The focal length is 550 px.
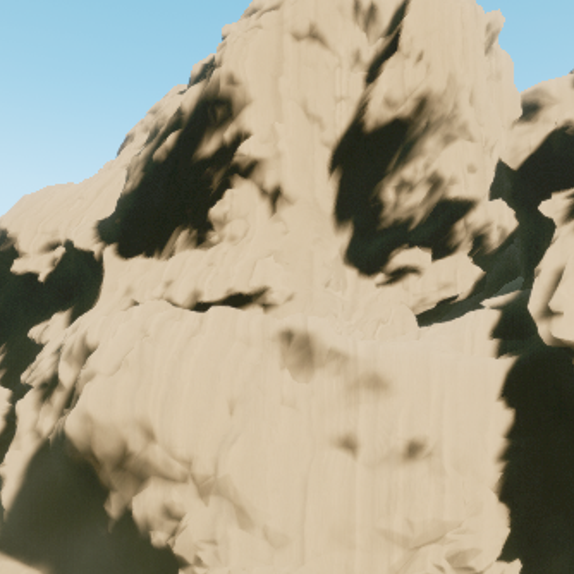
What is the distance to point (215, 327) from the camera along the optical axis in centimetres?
2398

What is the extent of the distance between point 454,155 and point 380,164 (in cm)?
550

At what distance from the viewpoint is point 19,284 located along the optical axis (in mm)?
41521

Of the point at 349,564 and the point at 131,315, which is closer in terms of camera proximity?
the point at 349,564

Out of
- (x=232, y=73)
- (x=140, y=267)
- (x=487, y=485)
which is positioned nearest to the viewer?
(x=487, y=485)

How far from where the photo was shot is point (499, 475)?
22.4 meters

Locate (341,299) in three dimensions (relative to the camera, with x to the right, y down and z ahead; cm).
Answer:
(312, 62, 3277)

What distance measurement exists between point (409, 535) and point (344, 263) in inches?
670

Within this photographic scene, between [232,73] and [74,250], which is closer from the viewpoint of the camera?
[232,73]

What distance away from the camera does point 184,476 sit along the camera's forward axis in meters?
21.9

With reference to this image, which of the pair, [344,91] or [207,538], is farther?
[344,91]

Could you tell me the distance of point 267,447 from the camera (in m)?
22.1

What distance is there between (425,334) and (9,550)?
878 inches

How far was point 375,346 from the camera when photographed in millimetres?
23505

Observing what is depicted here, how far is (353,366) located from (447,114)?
17340mm

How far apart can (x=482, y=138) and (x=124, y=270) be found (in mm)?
23896

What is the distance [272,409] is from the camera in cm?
2290

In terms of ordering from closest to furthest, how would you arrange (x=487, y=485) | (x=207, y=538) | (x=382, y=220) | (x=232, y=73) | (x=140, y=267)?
(x=207, y=538), (x=487, y=485), (x=232, y=73), (x=140, y=267), (x=382, y=220)

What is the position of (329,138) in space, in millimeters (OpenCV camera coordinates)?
(2288, -8321, 30011)

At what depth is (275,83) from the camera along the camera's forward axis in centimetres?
2791

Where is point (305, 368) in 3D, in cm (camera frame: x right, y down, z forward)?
(71, 336, 2376)

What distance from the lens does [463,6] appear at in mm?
31189

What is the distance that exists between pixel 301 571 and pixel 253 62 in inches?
908
